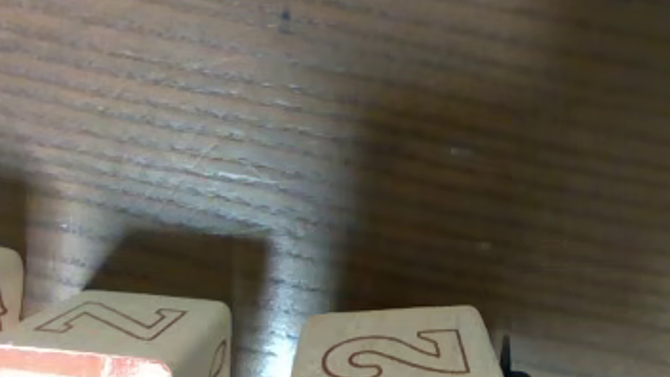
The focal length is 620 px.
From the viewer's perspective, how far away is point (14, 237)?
12.2 cm

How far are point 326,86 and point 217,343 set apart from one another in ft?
0.161

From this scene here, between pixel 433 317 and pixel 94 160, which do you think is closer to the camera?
pixel 433 317

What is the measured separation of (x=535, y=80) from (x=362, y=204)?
0.038 m

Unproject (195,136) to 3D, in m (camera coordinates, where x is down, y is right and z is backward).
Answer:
(-0.009, -0.025, -0.115)

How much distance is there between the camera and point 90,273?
0.395ft

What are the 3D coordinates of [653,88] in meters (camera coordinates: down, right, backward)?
(-0.018, 0.056, -0.104)

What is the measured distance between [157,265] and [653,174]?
0.092 m

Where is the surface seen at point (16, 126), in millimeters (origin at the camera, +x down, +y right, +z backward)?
(-11, -59, -120)

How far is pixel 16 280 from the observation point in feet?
0.393

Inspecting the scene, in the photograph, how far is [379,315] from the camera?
0.101 meters

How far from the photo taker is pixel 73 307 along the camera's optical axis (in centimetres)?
10.9

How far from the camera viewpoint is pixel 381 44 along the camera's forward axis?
4.32 inches

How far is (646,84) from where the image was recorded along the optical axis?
4.11 inches

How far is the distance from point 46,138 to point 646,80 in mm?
109

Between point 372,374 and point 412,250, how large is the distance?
3.3 centimetres

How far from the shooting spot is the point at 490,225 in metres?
0.110

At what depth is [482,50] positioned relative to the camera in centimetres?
10.8

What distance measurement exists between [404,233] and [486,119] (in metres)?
0.025
